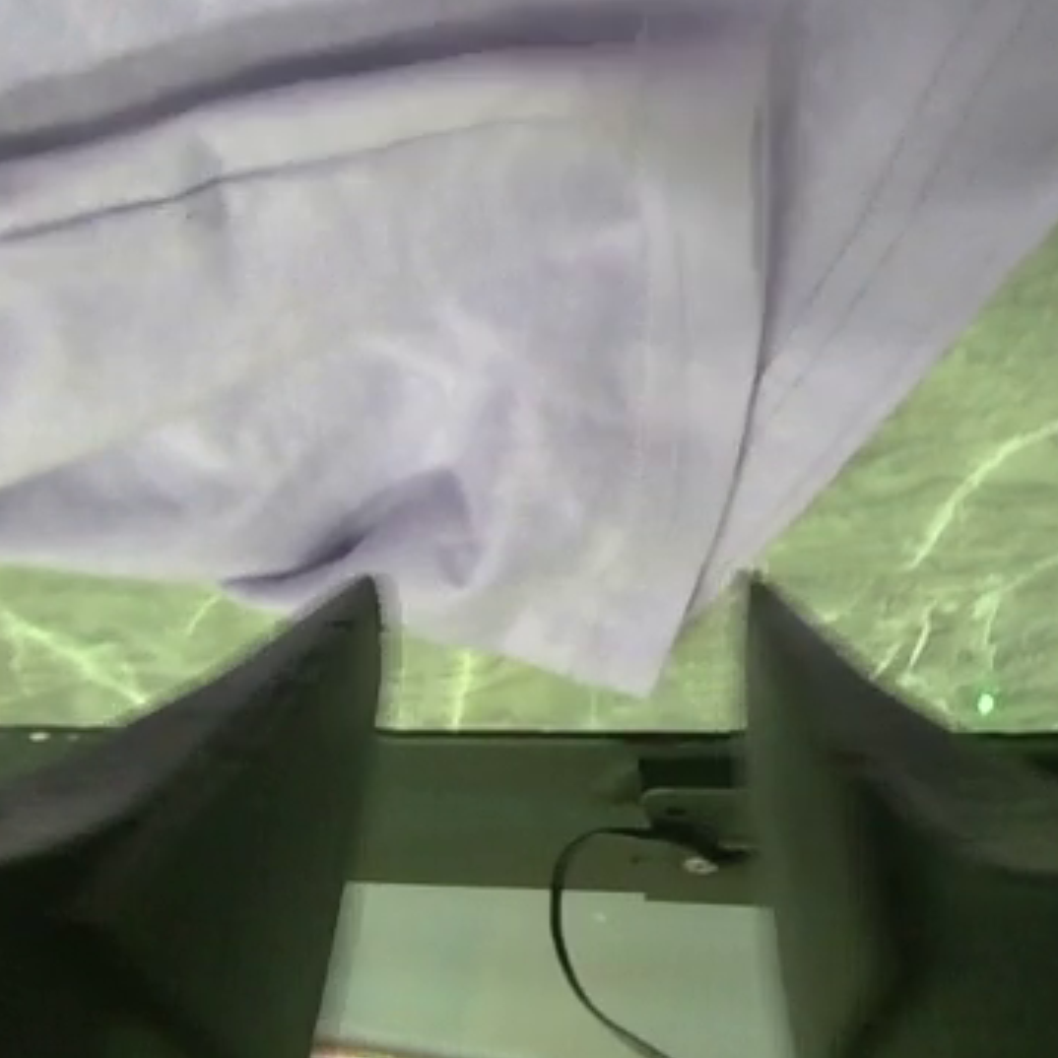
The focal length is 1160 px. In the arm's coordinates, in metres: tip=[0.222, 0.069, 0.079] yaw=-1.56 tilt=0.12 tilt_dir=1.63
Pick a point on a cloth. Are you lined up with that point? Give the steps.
Cloth: at (447, 178)
Spot straight below the gripper: (620, 261)
Gap right in the image ≈ -0.027 m
Gap up in the image ≈ 0.014 m
Image right, in the arm's axes = (cos(yaw), sin(yaw)) = (cos(-1.56), sin(-1.56)) = (0.011, -1.000)
Image up, in the arm's axes = (-sin(yaw), cos(yaw)) = (1.000, 0.011)
Move = gap right · image right + gap up · image up = -0.027 · (0.011, -1.000) + 0.014 · (1.000, 0.011) = (0.014, 0.027) m
Goal = tip + move = (0.222, 0.069) + (0.014, 0.027) = (0.236, 0.096) m
Length of the move = √(0.014² + 0.027²) = 0.030 m
Lined up (within 0.02 m)? 0.030 ≥ 0.02, so no
